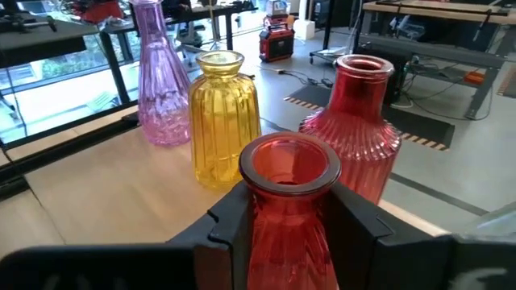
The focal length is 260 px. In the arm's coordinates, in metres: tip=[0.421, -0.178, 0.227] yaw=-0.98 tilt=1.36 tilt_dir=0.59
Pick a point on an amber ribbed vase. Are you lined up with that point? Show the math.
Amber ribbed vase: at (222, 121)
Going straight down, the gripper lands at: (288, 190)
Error right in the image ≈ -0.042 m
Error up in the image ≈ 0.092 m
Image right, in the arm's axes = (cos(yaw), sin(yaw)) = (cos(-0.98), sin(-0.98)) = (0.557, -0.830)
Image up, in the arm's axes = (-sin(yaw), cos(yaw)) = (0.830, 0.557)
Move = error right · image right + error up · image up = -0.042 · (0.557, -0.830) + 0.092 · (0.830, 0.557) = (0.053, 0.086) m
New position = tip + move = (0.421, -0.178) + (0.053, 0.086) = (0.474, -0.092) m
Distance to move = √(0.053² + 0.086²) = 0.101 m
Lined up (within 0.02 m)? 0.101 ≥ 0.02, so no
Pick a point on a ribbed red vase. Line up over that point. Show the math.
Ribbed red vase: at (359, 121)
Going straight down, the gripper lands at: (288, 190)
Error right in the image ≈ 0.040 m
Error up in the image ≈ 0.038 m
Image right, in the arm's axes = (cos(yaw), sin(yaw)) = (cos(-0.98), sin(-0.98)) = (0.557, -0.830)
Image up, in the arm's axes = (-sin(yaw), cos(yaw)) = (0.830, 0.557)
Move = error right · image right + error up · image up = 0.040 · (0.557, -0.830) + 0.038 · (0.830, 0.557) = (0.054, -0.012) m
New position = tip + move = (0.421, -0.178) + (0.054, -0.012) = (0.475, -0.190) m
Distance to move = √(0.054² + (-0.012)²) = 0.055 m
Lined up before the move (within 0.02 m)? 0.055 ≥ 0.02, so no
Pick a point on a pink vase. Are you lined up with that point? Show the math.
Pink vase: at (157, 80)
Going straight down, the gripper lands at: (288, 190)
Error right in the image ≈ -0.116 m
Error up in the image ≈ 0.172 m
Image right, in the arm's axes = (cos(yaw), sin(yaw)) = (cos(-0.98), sin(-0.98)) = (0.557, -0.830)
Image up, in the arm's axes = (-sin(yaw), cos(yaw)) = (0.830, 0.557)
Move = error right · image right + error up · image up = -0.116 · (0.557, -0.830) + 0.172 · (0.830, 0.557) = (0.078, 0.192) m
New position = tip + move = (0.421, -0.178) + (0.078, 0.192) = (0.499, 0.014) m
Distance to move = √(0.078² + 0.192²) = 0.207 m
Lined up (within 0.02 m)? 0.207 ≥ 0.02, so no
